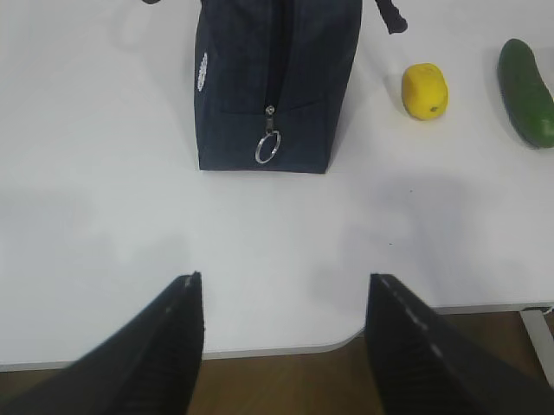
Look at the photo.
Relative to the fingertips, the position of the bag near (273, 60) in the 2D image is higher.
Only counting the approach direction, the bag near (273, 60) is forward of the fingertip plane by 22.4 centimeters.
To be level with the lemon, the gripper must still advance 37.9 centimeters.
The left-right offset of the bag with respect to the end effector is 0.6 centimeters left.
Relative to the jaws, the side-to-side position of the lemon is 15.6 centimeters right.
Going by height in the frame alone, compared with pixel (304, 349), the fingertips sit higher.
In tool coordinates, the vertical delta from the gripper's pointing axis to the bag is 5.2 centimeters up.
